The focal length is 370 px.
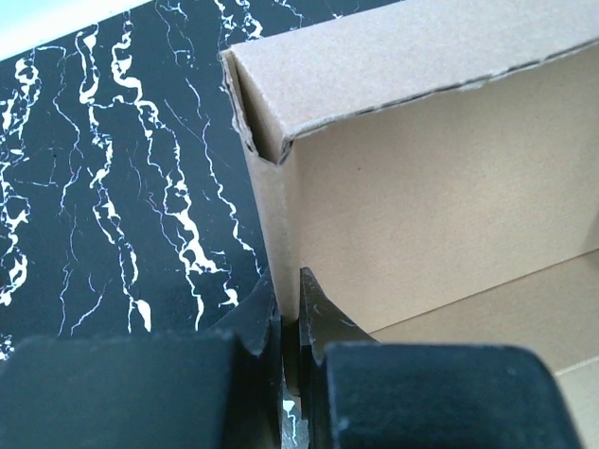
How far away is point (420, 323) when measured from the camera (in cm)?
20.1

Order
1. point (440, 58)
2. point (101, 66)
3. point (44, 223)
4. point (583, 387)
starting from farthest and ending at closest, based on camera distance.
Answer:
point (101, 66), point (44, 223), point (583, 387), point (440, 58)

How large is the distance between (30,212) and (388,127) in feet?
1.105

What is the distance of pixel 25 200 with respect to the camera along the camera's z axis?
0.334 meters

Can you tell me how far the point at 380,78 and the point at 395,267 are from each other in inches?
4.38

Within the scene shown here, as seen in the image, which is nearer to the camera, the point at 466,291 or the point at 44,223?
the point at 466,291

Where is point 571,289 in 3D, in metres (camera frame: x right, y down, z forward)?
(0.152, 0.037, 0.204)

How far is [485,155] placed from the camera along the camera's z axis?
0.150 metres

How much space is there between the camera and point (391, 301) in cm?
18.8

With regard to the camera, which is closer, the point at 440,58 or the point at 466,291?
the point at 440,58

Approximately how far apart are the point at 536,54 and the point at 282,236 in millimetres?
66

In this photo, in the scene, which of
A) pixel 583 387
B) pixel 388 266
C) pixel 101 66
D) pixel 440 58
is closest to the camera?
pixel 440 58

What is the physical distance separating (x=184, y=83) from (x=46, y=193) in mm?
162

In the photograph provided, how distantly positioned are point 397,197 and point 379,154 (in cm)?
2.1

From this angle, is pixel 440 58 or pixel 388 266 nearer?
pixel 440 58

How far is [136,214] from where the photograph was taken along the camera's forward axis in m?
0.312

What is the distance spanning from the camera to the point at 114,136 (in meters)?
0.346

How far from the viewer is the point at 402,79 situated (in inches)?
3.05

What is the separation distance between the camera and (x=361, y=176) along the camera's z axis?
142mm

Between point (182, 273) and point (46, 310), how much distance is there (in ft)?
0.378

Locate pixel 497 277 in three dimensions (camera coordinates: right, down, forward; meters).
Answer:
(0.107, 0.029, 0.198)

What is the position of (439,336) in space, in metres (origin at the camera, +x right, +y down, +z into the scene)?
(0.078, 0.062, 0.203)

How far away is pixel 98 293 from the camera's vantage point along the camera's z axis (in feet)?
0.955
